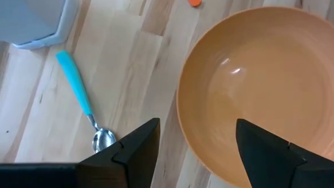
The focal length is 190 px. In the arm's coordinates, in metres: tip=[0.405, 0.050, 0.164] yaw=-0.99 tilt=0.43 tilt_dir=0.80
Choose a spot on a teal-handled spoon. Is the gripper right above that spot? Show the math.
Teal-handled spoon: at (81, 100)
Where the gripper would land: (203, 117)
Gap right in the picture ≈ -0.190 m
Gap up in the picture ≈ 0.026 m
Picture right, in the arm's axes = (cos(yaw), sin(yaw)) = (cos(-0.99), sin(-0.99)) = (0.549, -0.836)
Picture up, in the arm's axes = (-sin(yaw), cos(yaw)) = (0.836, 0.549)
Move = gap right * picture right + gap up * picture up = -0.190 * (0.549, -0.836) + 0.026 * (0.836, 0.549) = (-0.083, 0.173) m
New position = tip + move = (0.405, 0.050) + (-0.083, 0.173) = (0.322, 0.223) m
Length of the move = sqrt((-0.083)^2 + 0.173^2) = 0.192 m
Lined up (within 0.02 m)? 0.192 >= 0.02, so no
